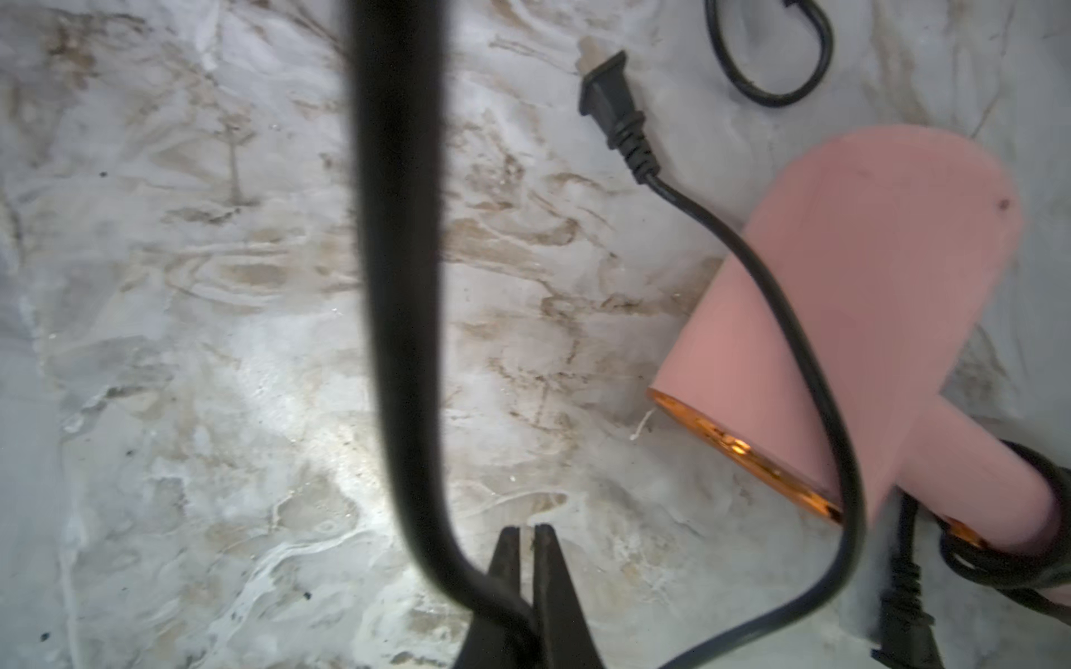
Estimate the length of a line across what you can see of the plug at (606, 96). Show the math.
Actual size ≈ 5.9 cm
Opposite edges: (588, 36), (628, 166)
Size in the image = √((628 − 588)² + (166 − 36)²) = 136 px
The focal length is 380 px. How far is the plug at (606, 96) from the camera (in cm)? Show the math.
Distance = focal length × actual size / size in the image = 380 × 5.9 / 136 = 16.5 cm
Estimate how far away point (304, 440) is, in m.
0.167
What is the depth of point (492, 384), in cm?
17.1
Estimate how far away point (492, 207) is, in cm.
16.9
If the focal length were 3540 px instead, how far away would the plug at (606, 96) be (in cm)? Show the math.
Distance = focal length × actual size / size in the image = 3540 × 5.9 / 136 = 153.6 cm
